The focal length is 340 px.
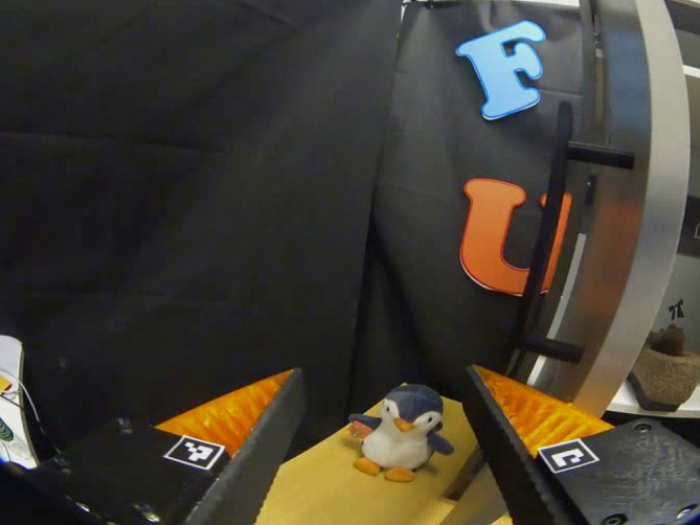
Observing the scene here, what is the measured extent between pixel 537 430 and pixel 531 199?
50.9 cm

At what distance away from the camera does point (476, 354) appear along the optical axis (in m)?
0.572

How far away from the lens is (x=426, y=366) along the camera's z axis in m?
0.611

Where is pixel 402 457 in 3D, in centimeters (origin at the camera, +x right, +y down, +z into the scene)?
(4.7, 24.9, 31.2)

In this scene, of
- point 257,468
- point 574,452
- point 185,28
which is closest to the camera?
point 574,452

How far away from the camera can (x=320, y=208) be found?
498mm

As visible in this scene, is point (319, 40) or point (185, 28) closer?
point (185, 28)

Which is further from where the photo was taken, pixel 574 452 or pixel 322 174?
pixel 322 174

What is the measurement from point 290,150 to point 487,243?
360 millimetres

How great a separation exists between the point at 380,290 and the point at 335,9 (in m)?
0.555

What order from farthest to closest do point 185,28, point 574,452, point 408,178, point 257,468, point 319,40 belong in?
point 408,178 → point 319,40 → point 185,28 → point 257,468 → point 574,452

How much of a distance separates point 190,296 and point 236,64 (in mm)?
341

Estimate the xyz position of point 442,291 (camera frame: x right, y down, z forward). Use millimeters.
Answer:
(157, 58, 560)

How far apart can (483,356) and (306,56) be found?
64.9 cm

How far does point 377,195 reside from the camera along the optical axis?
55.4 centimetres

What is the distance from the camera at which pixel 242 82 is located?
35.8 cm

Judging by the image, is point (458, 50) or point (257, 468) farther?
point (458, 50)

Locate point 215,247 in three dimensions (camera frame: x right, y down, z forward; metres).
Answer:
(-0.175, -0.018, 0.409)

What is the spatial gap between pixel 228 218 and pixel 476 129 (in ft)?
1.445

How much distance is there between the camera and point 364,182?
0.542m

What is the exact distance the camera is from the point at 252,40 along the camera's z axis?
13.28 inches

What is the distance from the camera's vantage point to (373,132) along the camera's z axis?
20.53 inches

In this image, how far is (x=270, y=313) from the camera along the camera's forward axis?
1.593 feet
